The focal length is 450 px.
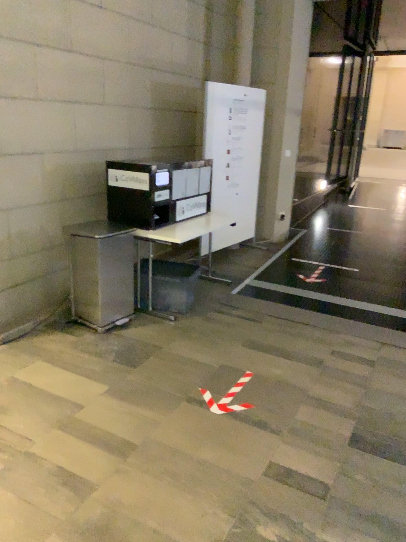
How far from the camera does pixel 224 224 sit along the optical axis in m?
4.94

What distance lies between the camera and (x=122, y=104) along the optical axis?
4375 mm

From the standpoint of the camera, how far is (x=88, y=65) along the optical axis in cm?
386

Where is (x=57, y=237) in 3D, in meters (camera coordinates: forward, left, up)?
(3.87, 1.24, 0.24)

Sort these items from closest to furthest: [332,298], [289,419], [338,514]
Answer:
[338,514]
[289,419]
[332,298]

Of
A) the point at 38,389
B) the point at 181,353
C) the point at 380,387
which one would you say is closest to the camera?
the point at 38,389

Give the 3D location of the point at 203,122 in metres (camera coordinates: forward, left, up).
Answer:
(4.85, -0.01, 1.52)

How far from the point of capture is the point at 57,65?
355 centimetres

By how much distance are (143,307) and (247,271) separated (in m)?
1.31

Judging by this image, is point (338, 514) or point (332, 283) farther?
point (332, 283)

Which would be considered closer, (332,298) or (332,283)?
(332,298)

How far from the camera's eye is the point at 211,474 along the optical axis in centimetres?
210

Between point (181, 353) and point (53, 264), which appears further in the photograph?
point (53, 264)

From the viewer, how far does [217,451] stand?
2.25 metres

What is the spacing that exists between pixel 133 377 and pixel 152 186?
4.96 feet

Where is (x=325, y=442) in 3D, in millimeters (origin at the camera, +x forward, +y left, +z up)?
(2342, -638, -916)

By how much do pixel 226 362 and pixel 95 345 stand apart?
0.95 m

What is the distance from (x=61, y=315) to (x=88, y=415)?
152 cm

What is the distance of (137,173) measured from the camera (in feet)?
12.0

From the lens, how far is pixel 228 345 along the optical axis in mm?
3326

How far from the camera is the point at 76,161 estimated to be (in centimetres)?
391

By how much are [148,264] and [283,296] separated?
1284mm

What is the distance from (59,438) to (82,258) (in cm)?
146
